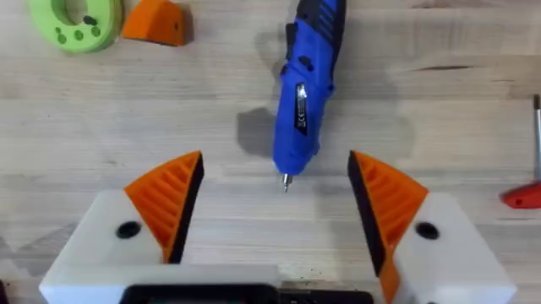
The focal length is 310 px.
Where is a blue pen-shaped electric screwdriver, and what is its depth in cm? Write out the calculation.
Pixel: (314, 34)
Endpoints: (282, 92), (329, 97)
Apparent size = √((329 - 282)² + (97 - 92)²) = 47 px
Real size ≈ 4.7 cm
Depth = focal length × real size / apparent size = 310 × 4.7 / 47 = 31.0 cm
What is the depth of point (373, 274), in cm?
39.1
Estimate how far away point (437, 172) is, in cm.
35.3
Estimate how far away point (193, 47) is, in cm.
33.1
